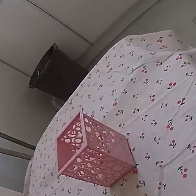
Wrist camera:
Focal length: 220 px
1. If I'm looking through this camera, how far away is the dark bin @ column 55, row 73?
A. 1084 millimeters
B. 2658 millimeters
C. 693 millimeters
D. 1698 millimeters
A.
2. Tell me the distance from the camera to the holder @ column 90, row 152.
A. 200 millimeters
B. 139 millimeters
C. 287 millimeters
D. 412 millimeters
C.
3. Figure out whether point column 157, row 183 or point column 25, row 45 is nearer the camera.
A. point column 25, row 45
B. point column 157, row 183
B.
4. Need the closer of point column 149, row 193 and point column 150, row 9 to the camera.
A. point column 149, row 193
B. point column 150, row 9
A.
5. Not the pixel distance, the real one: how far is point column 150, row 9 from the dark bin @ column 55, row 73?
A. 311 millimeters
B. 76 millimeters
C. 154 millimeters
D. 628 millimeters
D.
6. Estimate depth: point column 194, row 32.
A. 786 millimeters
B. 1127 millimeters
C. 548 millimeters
A.
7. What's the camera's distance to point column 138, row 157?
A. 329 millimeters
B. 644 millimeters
A.
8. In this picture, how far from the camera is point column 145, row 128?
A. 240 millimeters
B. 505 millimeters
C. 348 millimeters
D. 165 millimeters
C.
